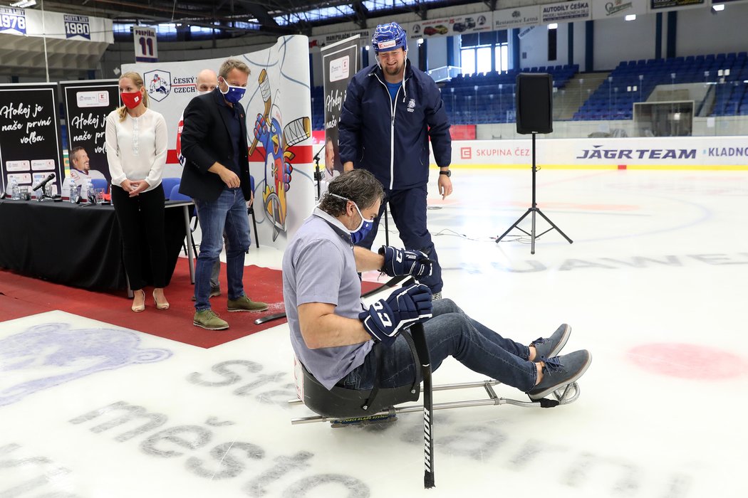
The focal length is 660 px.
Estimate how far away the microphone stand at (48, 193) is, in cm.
523.6
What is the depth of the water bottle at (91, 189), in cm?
463.7
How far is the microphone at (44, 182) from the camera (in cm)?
520.7
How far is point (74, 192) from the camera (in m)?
4.736
